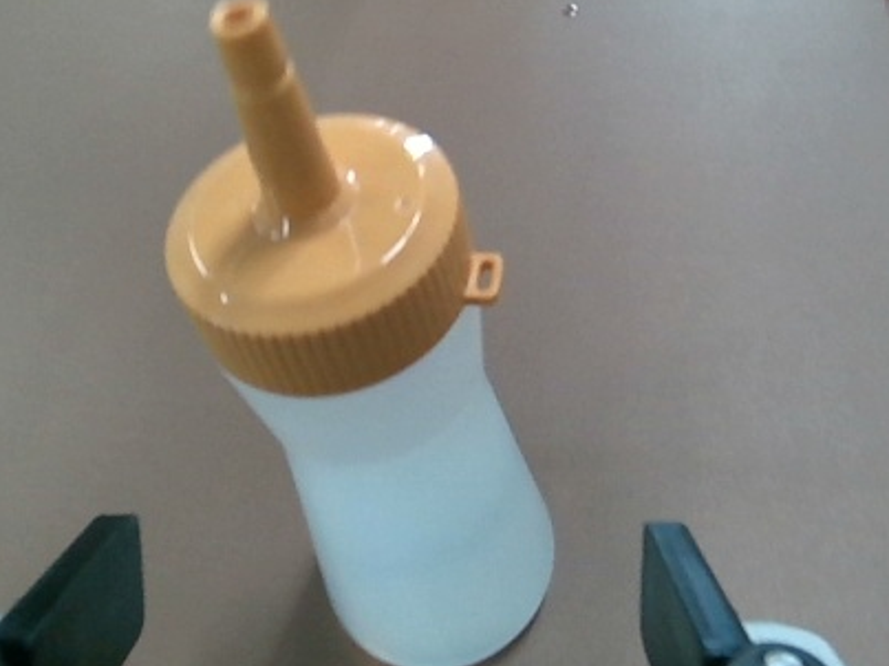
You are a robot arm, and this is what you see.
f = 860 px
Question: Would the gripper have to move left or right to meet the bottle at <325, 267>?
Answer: left

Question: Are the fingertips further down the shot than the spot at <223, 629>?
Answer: no

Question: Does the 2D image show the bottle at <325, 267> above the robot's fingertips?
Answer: yes

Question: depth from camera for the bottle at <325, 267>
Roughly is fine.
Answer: 14 cm

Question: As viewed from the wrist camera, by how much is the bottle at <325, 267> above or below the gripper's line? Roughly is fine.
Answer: 6 cm up

